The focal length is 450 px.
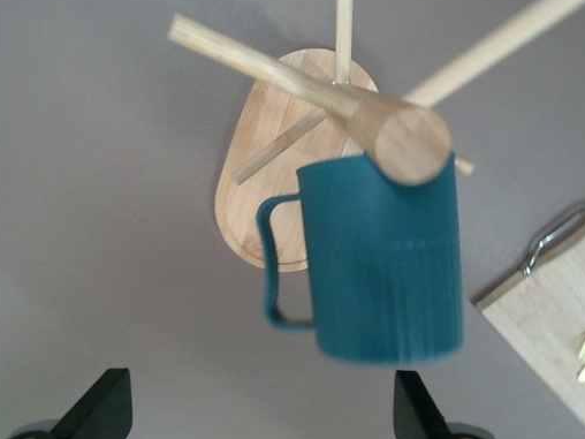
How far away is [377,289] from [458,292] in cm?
4.3

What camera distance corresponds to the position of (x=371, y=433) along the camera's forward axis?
557 millimetres

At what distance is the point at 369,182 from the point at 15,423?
56.9cm

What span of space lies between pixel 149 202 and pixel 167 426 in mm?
289

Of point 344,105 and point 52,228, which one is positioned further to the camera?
point 52,228

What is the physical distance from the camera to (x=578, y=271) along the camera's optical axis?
0.472m

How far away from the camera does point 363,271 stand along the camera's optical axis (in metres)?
0.196

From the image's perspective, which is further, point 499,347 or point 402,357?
point 499,347

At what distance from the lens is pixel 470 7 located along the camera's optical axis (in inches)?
15.66

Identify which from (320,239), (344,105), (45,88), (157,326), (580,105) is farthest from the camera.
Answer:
(157,326)

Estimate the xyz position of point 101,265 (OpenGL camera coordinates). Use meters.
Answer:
(-0.200, -0.049, -0.466)

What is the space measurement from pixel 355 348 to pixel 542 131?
350 millimetres

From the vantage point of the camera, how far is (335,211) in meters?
0.201

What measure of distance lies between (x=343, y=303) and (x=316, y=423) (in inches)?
15.93

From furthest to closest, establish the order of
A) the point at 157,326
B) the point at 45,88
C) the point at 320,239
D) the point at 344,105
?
the point at 157,326, the point at 45,88, the point at 320,239, the point at 344,105

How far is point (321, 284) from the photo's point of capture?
0.708 feet

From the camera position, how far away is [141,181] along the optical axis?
43.8 cm

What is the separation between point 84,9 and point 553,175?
0.470 m

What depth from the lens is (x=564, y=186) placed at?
1.498 feet

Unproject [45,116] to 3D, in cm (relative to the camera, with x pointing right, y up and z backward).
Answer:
(-23.0, 9.5, -41.3)

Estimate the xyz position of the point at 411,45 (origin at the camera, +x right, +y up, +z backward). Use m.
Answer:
(0.108, 0.157, -0.406)

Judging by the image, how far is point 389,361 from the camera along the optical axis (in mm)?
199
